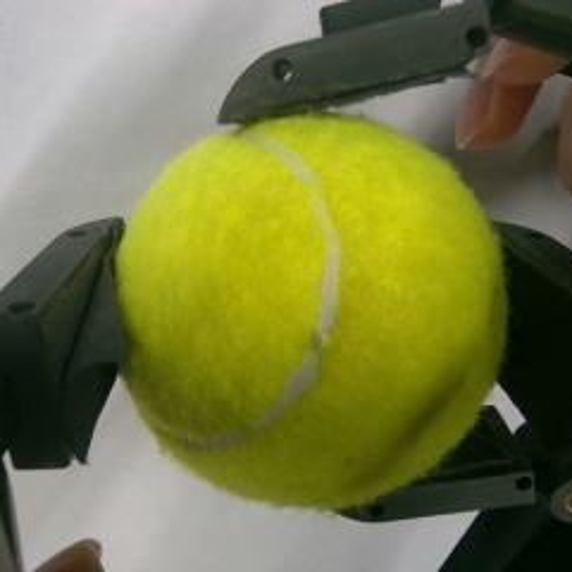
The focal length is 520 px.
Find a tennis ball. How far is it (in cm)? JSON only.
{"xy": [311, 287], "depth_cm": 7.2}
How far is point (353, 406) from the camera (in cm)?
7.3
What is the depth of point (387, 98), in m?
0.163
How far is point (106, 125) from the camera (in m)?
0.146
